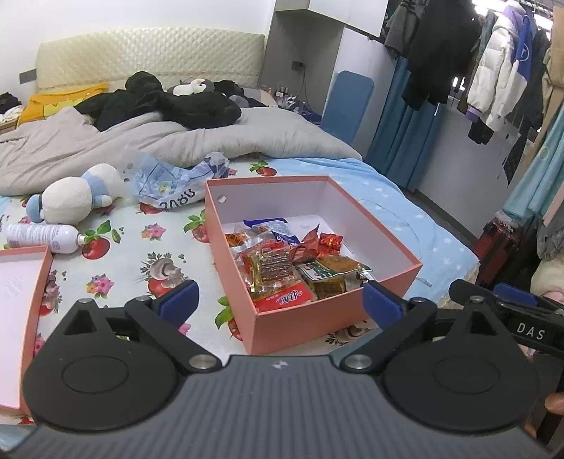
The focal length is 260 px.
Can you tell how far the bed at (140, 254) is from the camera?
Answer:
Approximately 475 millimetres.
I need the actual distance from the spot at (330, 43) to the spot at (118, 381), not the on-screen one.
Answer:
Approximately 2250 millimetres.
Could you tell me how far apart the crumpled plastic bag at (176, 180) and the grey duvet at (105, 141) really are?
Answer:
Approximately 310 millimetres.
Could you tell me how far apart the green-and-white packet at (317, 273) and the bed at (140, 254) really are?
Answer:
Approximately 348 millimetres.
